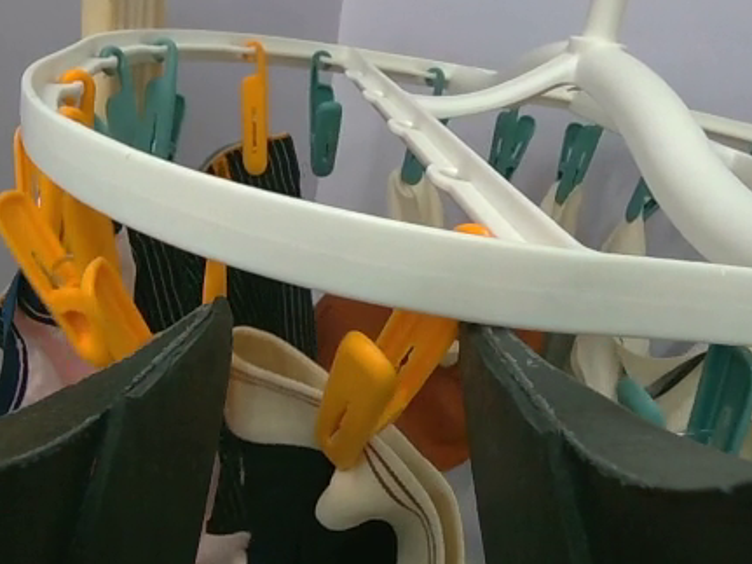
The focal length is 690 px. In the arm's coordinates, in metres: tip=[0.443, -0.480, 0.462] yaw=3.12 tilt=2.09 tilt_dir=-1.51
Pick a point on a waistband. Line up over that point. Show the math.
Waistband: pixel (417, 514)
Going straight down, the gripper lands at: (324, 439)
Gap right in the image ≈ 0.026 m
Gap up in the image ≈ 0.002 m
Image right, in the arm's axes = (cos(yaw), sin(yaw)) = (cos(3.12), sin(3.12)) = (-1.000, 0.022)
Image up, in the arm's axes = (-sin(yaw), cos(yaw)) = (-0.022, -1.000)
Move = gap right * image right + gap up * image up = 0.026 * (-1.000, 0.022) + 0.002 * (-0.022, -1.000) = (-0.026, -0.001) m
New position = tip + move = (0.443, -0.480) + (-0.026, -0.001) = (0.417, -0.481) m
Distance to move = sqrt((-0.026)^2 + (-0.001)^2) = 0.026 m
Lined up before the move (within 0.02 m)? 0.026 >= 0.02, so no
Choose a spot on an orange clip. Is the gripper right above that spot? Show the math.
Orange clip: pixel (374, 385)
Going straight down, the gripper lands at: (324, 439)
Gap right in the image ≈ 0.008 m
Gap up in the image ≈ -0.012 m (measured parallel to the ground, though from here the point appears above the landing spot)
Image right, in the arm's axes = (cos(yaw), sin(yaw)) = (cos(3.12), sin(3.12)) = (-1.000, 0.022)
Image up, in the arm's axes = (-sin(yaw), cos(yaw)) = (-0.022, -1.000)
Move = gap right * image right + gap up * image up = 0.008 * (-1.000, 0.022) + (-0.012) * (-0.022, -1.000) = (-0.008, 0.012) m
New position = tip + move = (0.443, -0.480) + (-0.008, 0.012) = (0.435, -0.468) m
Distance to move = sqrt((-0.008)^2 + 0.012^2) = 0.014 m
Lined up (within 0.02 m)? 0.014 < 0.02, so yes
